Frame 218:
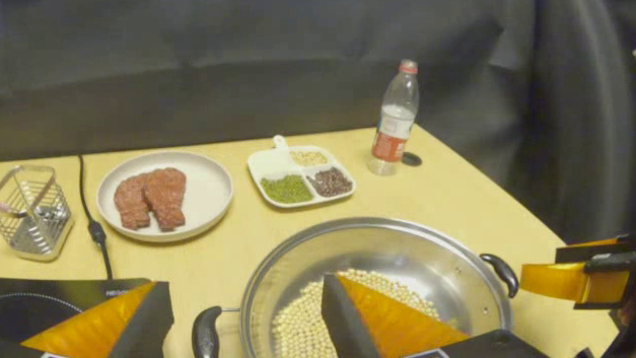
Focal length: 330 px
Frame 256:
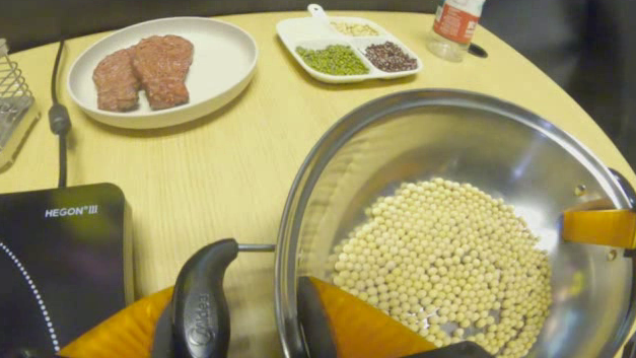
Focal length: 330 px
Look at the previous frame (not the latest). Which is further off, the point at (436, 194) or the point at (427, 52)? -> The point at (427, 52), I'd say.
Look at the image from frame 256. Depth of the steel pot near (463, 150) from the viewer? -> That's 9.7 inches.
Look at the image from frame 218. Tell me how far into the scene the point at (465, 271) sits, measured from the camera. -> I'd say 13.9 inches.
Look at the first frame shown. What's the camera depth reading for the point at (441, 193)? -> Maybe 23.7 inches.
